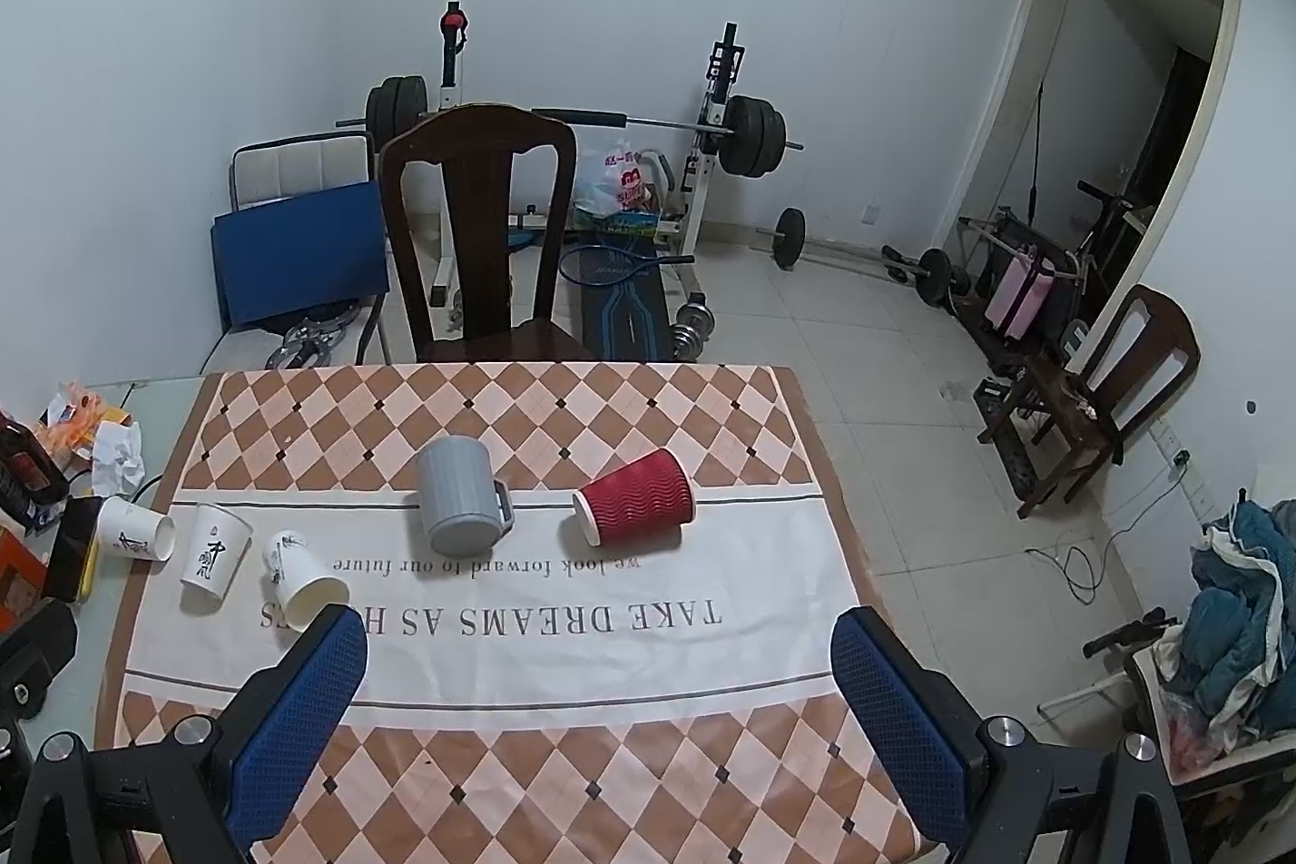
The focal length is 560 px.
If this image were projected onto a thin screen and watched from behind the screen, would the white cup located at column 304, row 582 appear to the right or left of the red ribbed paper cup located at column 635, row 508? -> right
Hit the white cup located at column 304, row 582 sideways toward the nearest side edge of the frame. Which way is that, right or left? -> left
